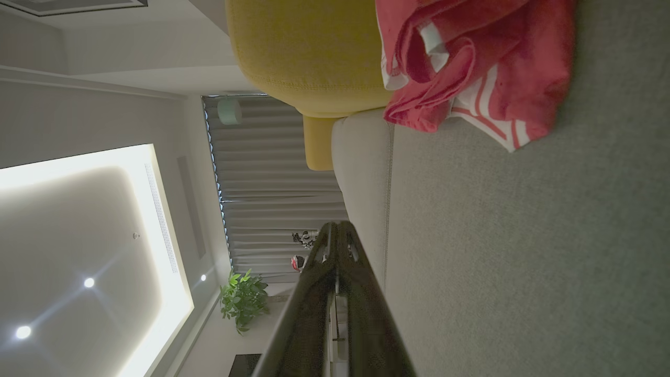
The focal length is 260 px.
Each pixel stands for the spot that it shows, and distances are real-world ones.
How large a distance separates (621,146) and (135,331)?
3665mm

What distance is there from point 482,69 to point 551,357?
0.159 m

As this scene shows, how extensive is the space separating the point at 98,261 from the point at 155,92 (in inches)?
73.02

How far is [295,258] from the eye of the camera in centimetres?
406.0

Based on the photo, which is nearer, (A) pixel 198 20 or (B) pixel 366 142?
(B) pixel 366 142

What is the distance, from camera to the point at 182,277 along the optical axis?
3382 mm

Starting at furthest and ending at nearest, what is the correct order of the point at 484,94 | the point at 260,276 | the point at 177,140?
1. the point at 260,276
2. the point at 177,140
3. the point at 484,94

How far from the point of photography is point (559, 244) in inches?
4.96

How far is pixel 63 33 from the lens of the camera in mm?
1548

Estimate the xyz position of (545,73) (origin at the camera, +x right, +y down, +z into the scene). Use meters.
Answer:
(0.099, -0.064, 0.117)

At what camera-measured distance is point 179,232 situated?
342.3 cm

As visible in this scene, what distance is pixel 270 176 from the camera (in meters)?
3.889

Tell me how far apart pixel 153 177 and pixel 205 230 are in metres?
1.357

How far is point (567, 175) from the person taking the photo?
0.120 m

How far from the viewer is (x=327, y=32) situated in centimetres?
45.9

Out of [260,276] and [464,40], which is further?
[260,276]

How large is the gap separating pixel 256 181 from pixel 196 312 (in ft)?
6.861

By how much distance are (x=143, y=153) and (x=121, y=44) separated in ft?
4.745

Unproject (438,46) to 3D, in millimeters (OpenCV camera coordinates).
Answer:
(52, -82, 129)

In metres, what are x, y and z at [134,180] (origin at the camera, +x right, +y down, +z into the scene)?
(-2.144, -0.312, 2.702)

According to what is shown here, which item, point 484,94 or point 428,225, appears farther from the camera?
point 428,225

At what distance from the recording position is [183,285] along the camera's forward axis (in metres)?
3.400

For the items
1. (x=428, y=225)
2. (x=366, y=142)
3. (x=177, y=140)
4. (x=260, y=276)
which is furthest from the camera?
(x=260, y=276)
